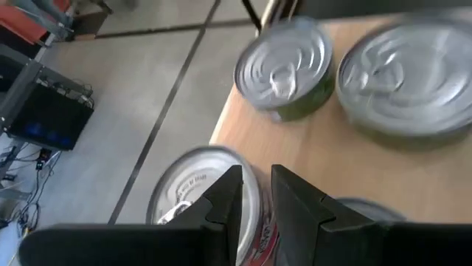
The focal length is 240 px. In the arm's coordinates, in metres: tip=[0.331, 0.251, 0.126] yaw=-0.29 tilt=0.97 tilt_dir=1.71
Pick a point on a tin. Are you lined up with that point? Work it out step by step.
Tin: at (194, 172)
Where the gripper would land if lowered vertically: (313, 209)
Gap right in the picture ≈ -0.058 m
Gap up in the picture ≈ 0.019 m
Picture right, in the arm's axes = (cos(yaw), sin(yaw)) = (cos(-0.29), sin(-0.29)) = (0.958, -0.286)
Picture up, in the arm's axes = (-sin(yaw), cos(yaw)) = (0.286, 0.958)
Move = gap right × picture right + gap up × picture up = -0.058 × (0.958, -0.286) + 0.019 × (0.286, 0.958) = (-0.050, 0.035) m
Goal = tip + move = (0.331, 0.251) + (-0.050, 0.035) = (0.281, 0.286) m
Length of the move = √((-0.050)² + 0.035²) = 0.061 m
Lined up (within 0.02 m)? 0.061 ≥ 0.02, so no
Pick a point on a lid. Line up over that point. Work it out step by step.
Lid: at (282, 65)
Where the gripper would land if lowered vertically: (313, 209)
Gap right in the picture ≈ 0.002 m
Gap up in the picture ≈ 0.109 m
Picture right, in the arm's axes = (cos(yaw), sin(yaw)) = (cos(-0.29), sin(-0.29)) = (0.958, -0.286)
Picture up, in the arm's axes = (-sin(yaw), cos(yaw)) = (0.286, 0.958)
Move = gap right × picture right + gap up × picture up = 0.002 × (0.958, -0.286) + 0.109 × (0.286, 0.958) = (0.033, 0.104) m
Goal = tip + move = (0.331, 0.251) + (0.033, 0.104) = (0.364, 0.355) m
Length of the move = √(0.033² + 0.104²) = 0.109 m
Lined up to begin with (within 0.02 m)? 0.109 ≥ 0.02, so no
